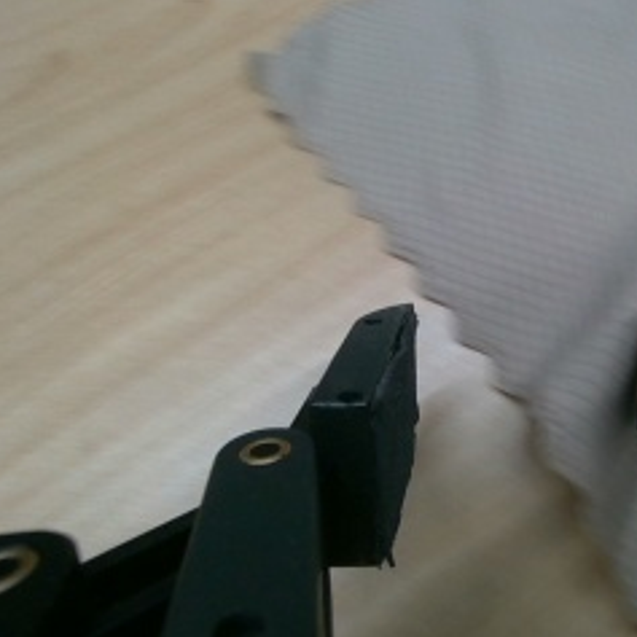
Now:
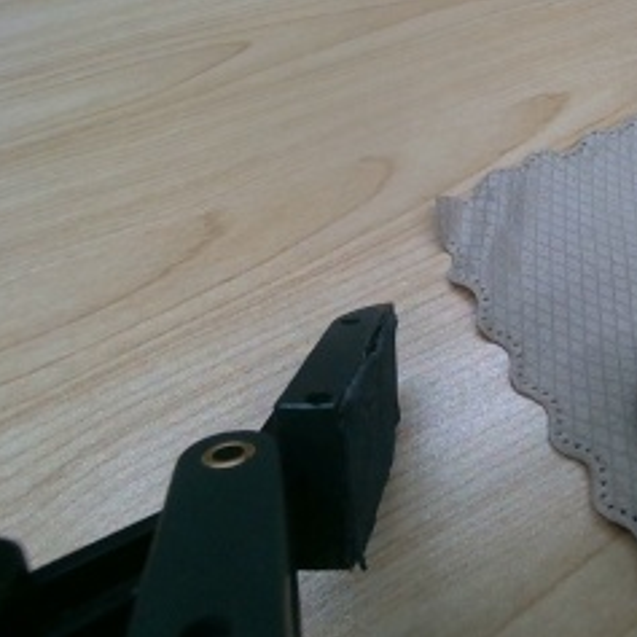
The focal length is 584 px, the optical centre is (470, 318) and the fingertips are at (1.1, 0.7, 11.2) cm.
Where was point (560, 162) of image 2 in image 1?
[355, 9]
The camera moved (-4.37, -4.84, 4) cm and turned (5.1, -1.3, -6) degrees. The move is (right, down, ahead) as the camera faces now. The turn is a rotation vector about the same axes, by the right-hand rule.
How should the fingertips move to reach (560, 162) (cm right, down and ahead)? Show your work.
Match in image 1: (355, 9)
Lens distortion: small
Without the rotation = (355, 9) rotated by (-5.1, 1.3, 6) degrees = (402, 65)
Parallax in x = 402 - 560 = -158 px
Pixels from centre = 402 - 470 = -68 px
Depth = (focal length × move right - pixels from centre × move ahead) / parallax = (584 × (-4.37) - (-68) × 4) / (-158) = (-2552.08 - (-272)) / (-158) = -2280.08 / (-158) = 14.4 cm
Right of the camera = (x - centre x) × depth / focal length = (560 - 470) × 14.4 / 584 = 2.2 cm
Down from the camera = (y - centre y) × depth / focal length = (162 - 318) × 14.4 / 584 = -3.8 cm
From the fingertips = (right, down, depth) - fingertips = (2.2, -3.8, 14.4) - (1.1, 0.7, 11.2) = (1.1, -4.5, 3.2) cm
Between the fingers? no
